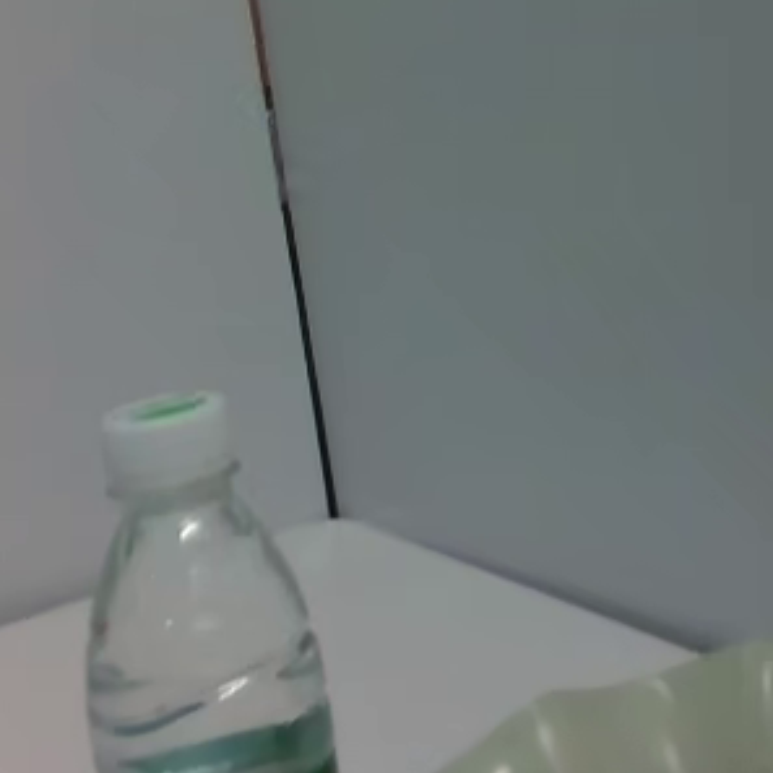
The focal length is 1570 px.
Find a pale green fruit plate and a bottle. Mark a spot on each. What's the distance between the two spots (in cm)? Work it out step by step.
Pale green fruit plate: at (753, 717), depth ≈ 48.8 cm
Bottle: at (204, 664), depth ≈ 39.3 cm
Gap in the image plane ≈ 15.6 cm
Depth gap = 48.8 - 39.3 = 9.5 cm
Total distance = √(gap in the image plane² + depth gap²) = √(15.6² + 9.5²) = 18.3 cm
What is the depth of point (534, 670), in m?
0.651
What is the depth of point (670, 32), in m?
0.601
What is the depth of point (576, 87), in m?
0.651
